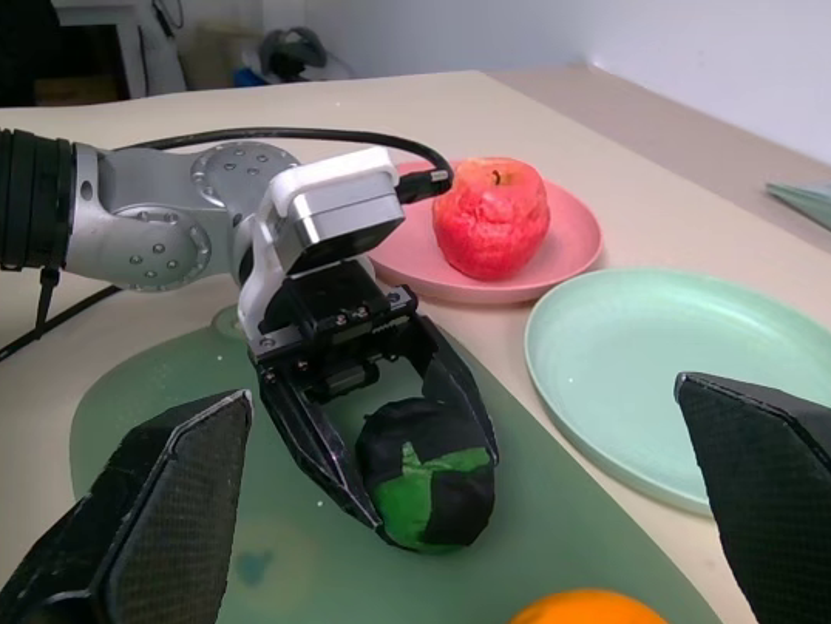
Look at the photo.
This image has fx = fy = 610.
- Judging by the image, how wide do you think the dark green lumpy ball is? Answer in centimetres. Format: JSON
- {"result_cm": 5}
